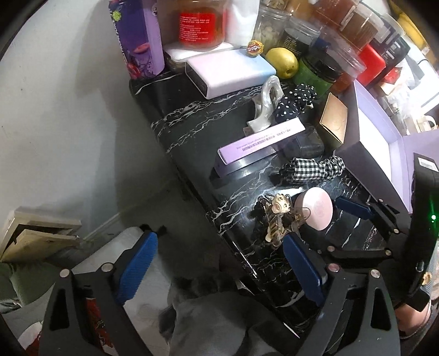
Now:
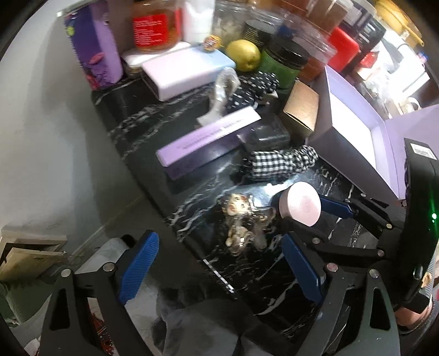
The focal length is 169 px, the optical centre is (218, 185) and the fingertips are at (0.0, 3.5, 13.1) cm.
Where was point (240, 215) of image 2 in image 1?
[282, 213]
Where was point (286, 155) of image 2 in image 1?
[320, 163]
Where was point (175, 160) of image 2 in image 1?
[235, 159]
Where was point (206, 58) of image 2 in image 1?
[250, 62]
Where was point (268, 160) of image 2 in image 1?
[306, 166]
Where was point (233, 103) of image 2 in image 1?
[281, 112]
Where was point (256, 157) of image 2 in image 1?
[298, 164]
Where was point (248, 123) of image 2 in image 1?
[295, 133]
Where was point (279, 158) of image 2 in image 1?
[315, 166]
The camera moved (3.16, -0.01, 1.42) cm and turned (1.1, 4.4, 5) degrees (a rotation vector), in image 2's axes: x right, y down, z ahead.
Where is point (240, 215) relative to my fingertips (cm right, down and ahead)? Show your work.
Match in image 1: (282, 213)
Lens distortion: too large to triangulate
Depth ≈ 13.6 cm
Right of the camera = (x - centre x) * depth / focal length = (240 - 218) * 13.6 / 169 = 1.8 cm
Down from the camera = (y - centre y) * depth / focal length = (215 - 185) * 13.6 / 169 = 2.4 cm
Offset = (right, down, depth) - fingertips = (1.8, 2.4, 13.6) - (0.0, 3.5, 13.1) = (1.8, -1.1, 0.5) cm
Would closing now pinch that exact spot? maybe
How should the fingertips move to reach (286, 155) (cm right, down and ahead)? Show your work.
Match in image 1: (320, 163)
Lens distortion: too large to triangulate
Depth ≈ 15.8 cm
Right of the camera ≈ 6.7 cm
Down from the camera ≈ -3.0 cm
Offset = (right, down, depth) - fingertips = (6.7, -3.0, 15.8) - (0.0, 3.5, 13.1) = (6.7, -6.5, 2.7) cm
Would closing now pinch that exact spot? no
